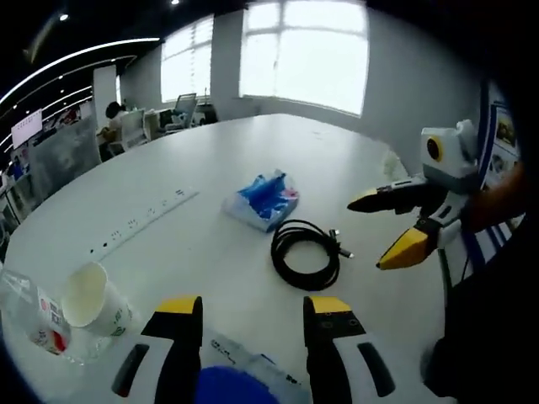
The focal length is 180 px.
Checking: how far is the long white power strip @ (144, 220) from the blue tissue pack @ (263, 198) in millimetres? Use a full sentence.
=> From the long white power strip @ (144, 220) to the blue tissue pack @ (263, 198) it is 237 mm.
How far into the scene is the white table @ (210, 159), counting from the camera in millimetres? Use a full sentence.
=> The range from the camera to the white table @ (210, 159) is 494 mm.
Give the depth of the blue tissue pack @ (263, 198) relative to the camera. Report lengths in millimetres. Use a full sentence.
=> From where the picture was taken, the blue tissue pack @ (263, 198) is about 314 mm away.
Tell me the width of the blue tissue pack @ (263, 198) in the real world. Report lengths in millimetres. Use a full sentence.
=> The estimated width of the blue tissue pack @ (263, 198) is 85 mm.
